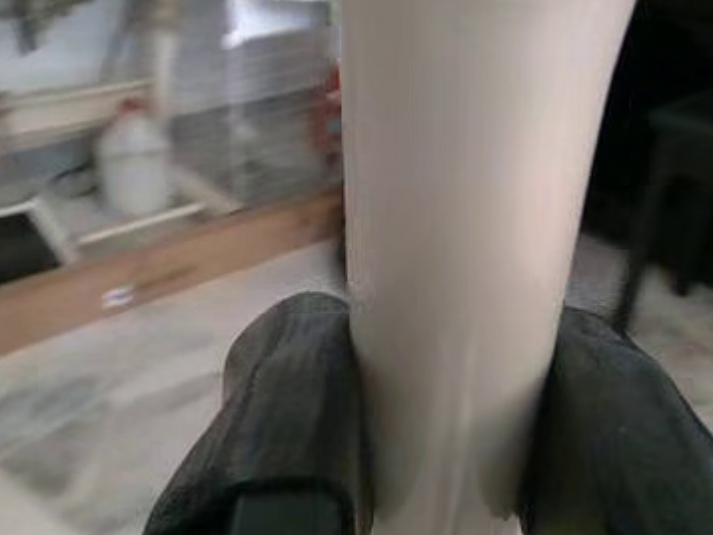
Operator: Do you think the surface at (412, 76) or the surface at (352, 364) is closer to the camera?
Robot: The surface at (412, 76)
Operator: Is it more than 20 cm from the camera to the surface at (414, 282)?
Robot: No
Operator: Give me the depth of the broom handle at (466, 180).
Robot: 6.5 cm
Operator: Find out if the surface at (474, 438) is farther than 4 cm from the camera
Robot: Yes
Operator: How far away from the viewer does the surface at (432, 402) sit?
Robot: 7.9 cm
